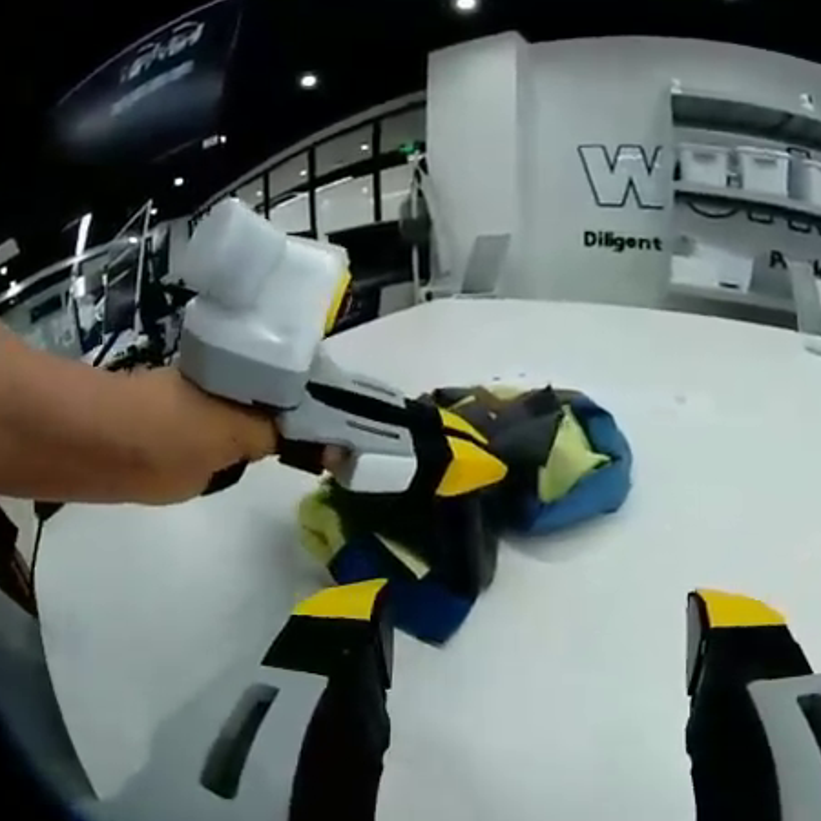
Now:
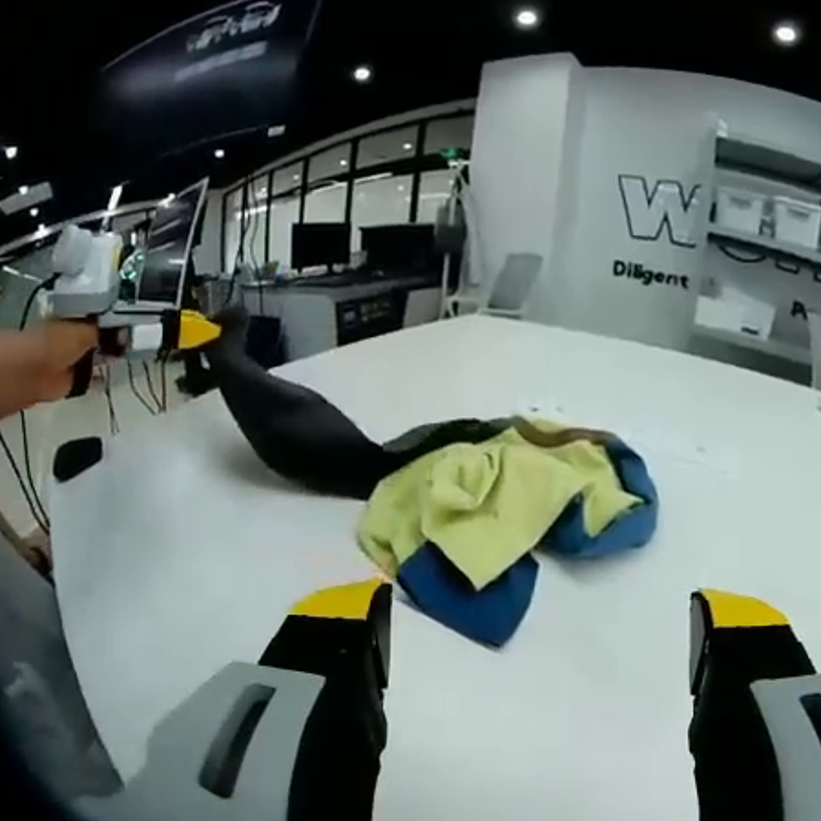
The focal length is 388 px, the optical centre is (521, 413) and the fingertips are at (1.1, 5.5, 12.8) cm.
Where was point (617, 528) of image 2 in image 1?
[582, 490]
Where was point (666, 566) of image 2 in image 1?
[646, 528]
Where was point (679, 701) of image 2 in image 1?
[673, 688]
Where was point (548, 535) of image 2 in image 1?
[506, 507]
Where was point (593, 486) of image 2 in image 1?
[555, 448]
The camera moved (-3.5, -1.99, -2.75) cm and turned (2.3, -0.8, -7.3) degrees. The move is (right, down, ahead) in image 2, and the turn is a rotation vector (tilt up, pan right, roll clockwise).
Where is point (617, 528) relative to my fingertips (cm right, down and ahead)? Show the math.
In image 1: (582, 490)
Lens distortion: too large to triangulate
Depth by eye: about 27.1 cm
Right of the camera: about 7.1 cm
Down from the camera: about 8.4 cm
Offset = (right, down, depth) - fingertips = (7.1, 8.4, 27.1) - (1.1, 5.5, 12.8) = (6.0, 2.9, 14.3) cm
Would closing now pinch that exact spot? no
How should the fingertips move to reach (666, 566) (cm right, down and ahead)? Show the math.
In image 1: (646, 528)
Lens distortion: too large to triangulate
Depth by eye: about 27.1 cm
Right of the camera: about 11.3 cm
Down from the camera: about 11.9 cm
Offset = (right, down, depth) - fingertips = (11.3, 11.9, 27.1) - (1.1, 5.5, 12.8) = (10.2, 6.4, 14.3) cm
Would closing now pinch that exact spot? no
